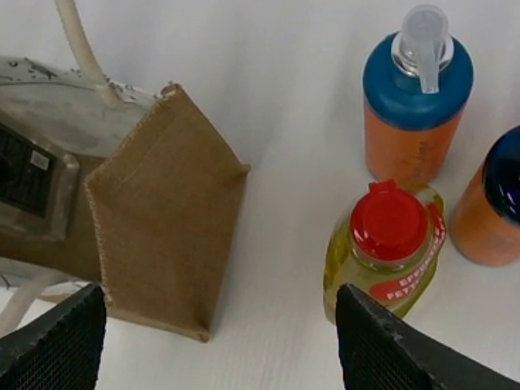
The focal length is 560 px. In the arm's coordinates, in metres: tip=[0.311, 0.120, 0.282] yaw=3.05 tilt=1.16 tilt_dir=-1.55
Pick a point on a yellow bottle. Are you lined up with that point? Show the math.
Yellow bottle: pixel (384, 247)
Where the gripper would land, going straight down: (308, 343)
Error right in the image ~ 0.047 m
Error up in the image ~ 0.025 m
Image right, in the arm's axes = (cos(yaw), sin(yaw)) = (cos(3.05), sin(3.05)) = (-0.996, 0.091)
Image up, in the arm's axes = (-sin(yaw), cos(yaw)) = (-0.091, -0.996)
Move = error right * image right + error up * image up = 0.047 * (-0.996, 0.091) + 0.025 * (-0.091, -0.996) = (-0.049, -0.021) m
Target = tip + move = (0.311, 0.120) + (-0.049, -0.021) = (0.262, 0.099) m
Distance to move = sqrt((-0.049)**2 + (-0.021)**2) = 0.053 m
Lined up (within 0.02 m)? 0.053 >= 0.02, so no
